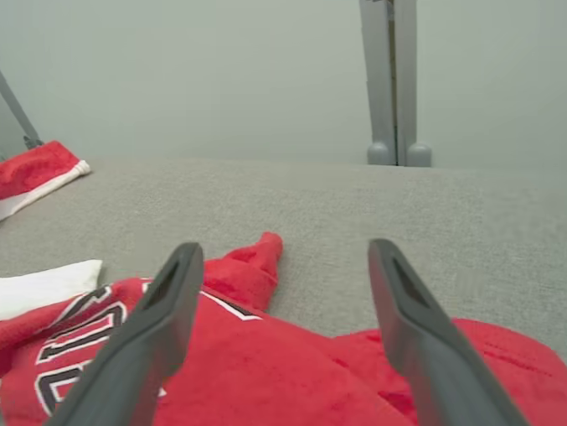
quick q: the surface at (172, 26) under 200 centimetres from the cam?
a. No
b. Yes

b. Yes

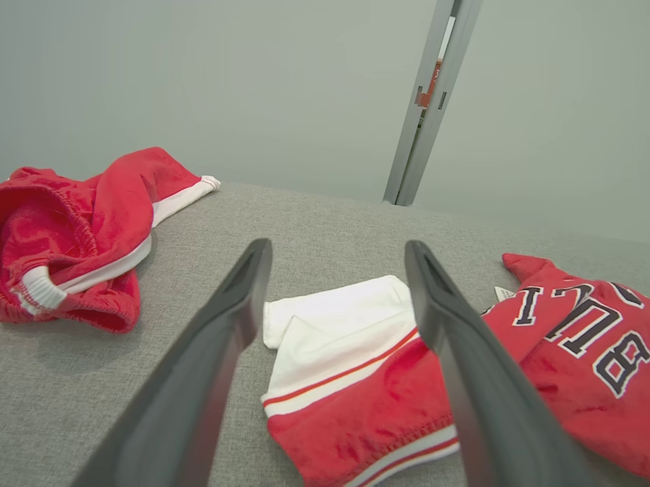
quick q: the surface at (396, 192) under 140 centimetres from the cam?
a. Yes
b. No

a. Yes

